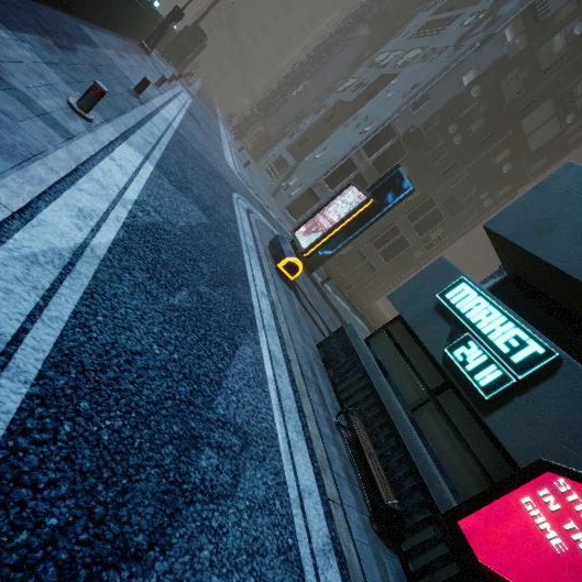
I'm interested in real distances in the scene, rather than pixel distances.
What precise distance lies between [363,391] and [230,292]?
3170 millimetres

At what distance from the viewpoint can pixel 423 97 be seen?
20.7m

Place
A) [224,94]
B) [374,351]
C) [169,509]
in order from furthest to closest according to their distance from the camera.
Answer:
1. [224,94]
2. [374,351]
3. [169,509]

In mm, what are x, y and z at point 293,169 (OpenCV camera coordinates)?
(160, -8902, 25639)

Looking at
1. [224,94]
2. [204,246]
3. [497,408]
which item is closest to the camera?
[497,408]

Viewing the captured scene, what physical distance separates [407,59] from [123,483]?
3013 centimetres

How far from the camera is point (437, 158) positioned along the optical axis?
80.5 ft

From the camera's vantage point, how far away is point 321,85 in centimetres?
3387

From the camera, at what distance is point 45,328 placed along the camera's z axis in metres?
2.67

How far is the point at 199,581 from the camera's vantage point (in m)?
2.41

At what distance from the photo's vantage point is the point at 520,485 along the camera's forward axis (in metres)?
4.47

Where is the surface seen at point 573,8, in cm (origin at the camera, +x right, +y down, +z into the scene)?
(1600, -1601, 1972)

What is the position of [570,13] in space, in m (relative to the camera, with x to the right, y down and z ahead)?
(15.82, -15.71, 19.74)

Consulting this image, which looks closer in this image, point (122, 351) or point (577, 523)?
point (122, 351)

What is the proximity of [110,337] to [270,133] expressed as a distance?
127 feet

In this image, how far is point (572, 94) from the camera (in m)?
21.9

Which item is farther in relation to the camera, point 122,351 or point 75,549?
point 122,351

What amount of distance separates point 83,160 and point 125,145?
7.51ft

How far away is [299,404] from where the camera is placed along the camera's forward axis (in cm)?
566

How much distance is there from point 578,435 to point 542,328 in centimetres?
287

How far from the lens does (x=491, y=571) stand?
424 centimetres

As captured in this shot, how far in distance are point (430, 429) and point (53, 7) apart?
534 inches
